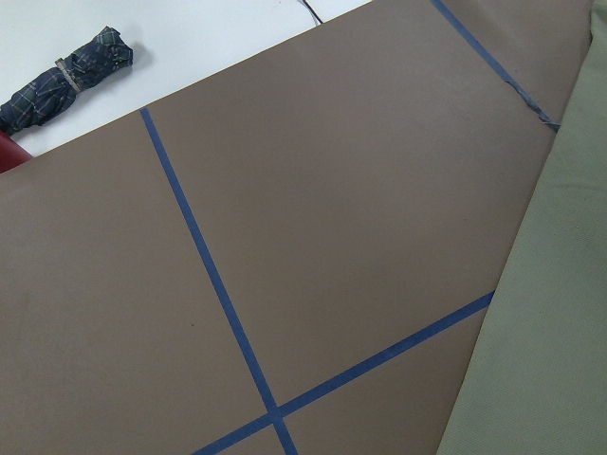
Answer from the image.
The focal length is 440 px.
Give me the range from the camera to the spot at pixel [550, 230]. 44.0cm.
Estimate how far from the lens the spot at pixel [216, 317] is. 44.1cm.
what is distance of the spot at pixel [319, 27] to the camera 57.3cm.
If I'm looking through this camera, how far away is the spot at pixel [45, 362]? 44.0cm.
